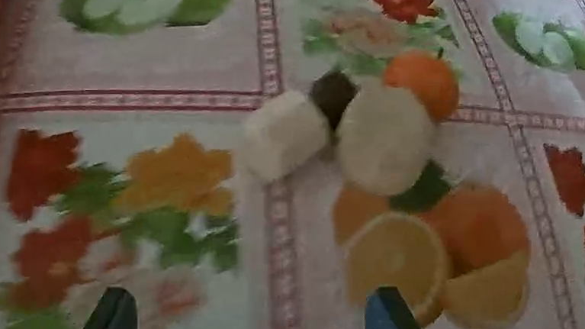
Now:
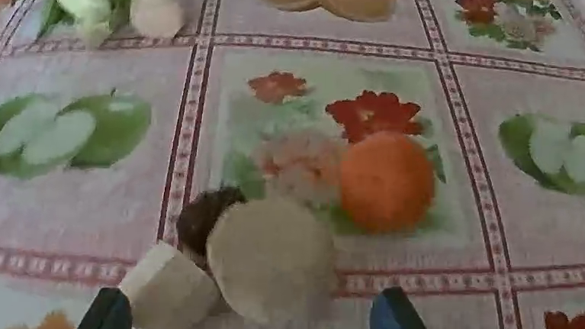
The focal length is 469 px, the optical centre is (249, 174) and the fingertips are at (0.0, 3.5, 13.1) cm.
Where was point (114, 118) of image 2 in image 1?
out of view
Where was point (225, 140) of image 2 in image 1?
[297, 10]
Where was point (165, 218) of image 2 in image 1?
[263, 61]
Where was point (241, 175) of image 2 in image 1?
[316, 33]
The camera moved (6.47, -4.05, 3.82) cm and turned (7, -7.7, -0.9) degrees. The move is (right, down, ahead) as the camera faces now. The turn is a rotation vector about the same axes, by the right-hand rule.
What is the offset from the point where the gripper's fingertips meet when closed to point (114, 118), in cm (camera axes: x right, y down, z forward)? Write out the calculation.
In image 1: out of view, so can't triangulate
Estimated depth ≈ 19.7 cm
Right of the camera = (x - centre x) * depth / focal length = (114 - 249) * 19.7 / 469 = -5.7 cm
Down from the camera = (y - centre y) * depth / focal length = (118 - 174) * 19.7 / 469 = -2.4 cm
Offset = (right, down, depth) - fingertips = (-5.7, -2.4, 19.7) - (0.0, 3.5, 13.1) = (-5.7, -5.9, 6.6) cm
Is that point where the fingertips would close? no
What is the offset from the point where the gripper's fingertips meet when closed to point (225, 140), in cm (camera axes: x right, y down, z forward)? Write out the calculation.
In image 1: (297, 10)
Lens distortion: small
With the camera's turn undone = (297, 10) rotated by (-7, 7.7, 0.9) degrees = (361, 70)
Parallax in x = 361 - 225 = 136 px
Pixels from centre = 361 - 249 = 112 px
Depth = (focal length * move right - pixels from centre * move ahead) / parallax = (469 * 6.47 - 112 * 3.82) / 136 = (3034.43 - 427.84) / 136 = 2606.59 / 136 = 19.2 cm
Right of the camera = (x - centre x) * depth / focal length = (225 - 249) * 19.2 / 469 = -1.0 cm
Down from the camera = (y - centre y) * depth / focal length = (140 - 174) * 19.2 / 469 = -1.4 cm
Offset = (right, down, depth) - fingertips = (-1.0, -1.4, 19.2) - (0.0, 3.5, 13.1) = (-1.0, -4.9, 6.1) cm
Is that point where the fingertips would close? no
